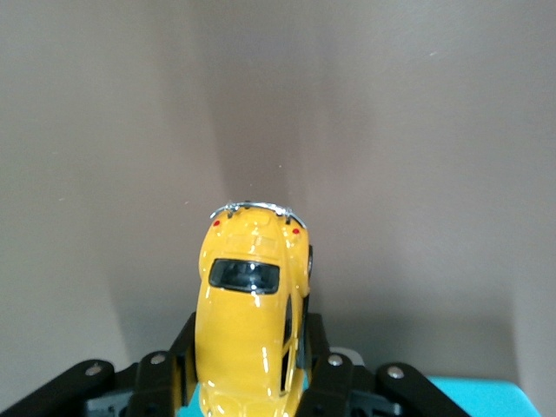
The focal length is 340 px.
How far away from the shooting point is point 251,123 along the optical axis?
0.24 m

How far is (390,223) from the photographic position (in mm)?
231

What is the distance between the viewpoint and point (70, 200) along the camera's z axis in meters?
0.30

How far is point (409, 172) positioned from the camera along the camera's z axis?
0.22 meters

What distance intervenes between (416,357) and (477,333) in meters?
0.05

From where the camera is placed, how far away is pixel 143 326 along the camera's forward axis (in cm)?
31.4

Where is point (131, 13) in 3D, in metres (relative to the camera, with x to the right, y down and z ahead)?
(-0.108, -0.143, 0.243)

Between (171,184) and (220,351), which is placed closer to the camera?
(220,351)

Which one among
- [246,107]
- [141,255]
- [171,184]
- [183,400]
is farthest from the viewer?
[141,255]

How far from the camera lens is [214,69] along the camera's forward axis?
0.777 ft

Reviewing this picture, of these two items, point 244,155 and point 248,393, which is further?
point 244,155

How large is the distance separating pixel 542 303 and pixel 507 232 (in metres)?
0.05

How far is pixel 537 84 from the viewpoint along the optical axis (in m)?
0.19

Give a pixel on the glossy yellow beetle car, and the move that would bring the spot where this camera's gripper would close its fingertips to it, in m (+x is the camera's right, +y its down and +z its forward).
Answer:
(250,326), offset (0.000, -0.017, -0.040)

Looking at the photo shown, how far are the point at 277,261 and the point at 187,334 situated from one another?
4.9 cm

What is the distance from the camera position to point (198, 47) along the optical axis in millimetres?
236

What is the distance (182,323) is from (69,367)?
0.537ft

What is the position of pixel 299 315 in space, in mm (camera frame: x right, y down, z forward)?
(8, 44, 138)
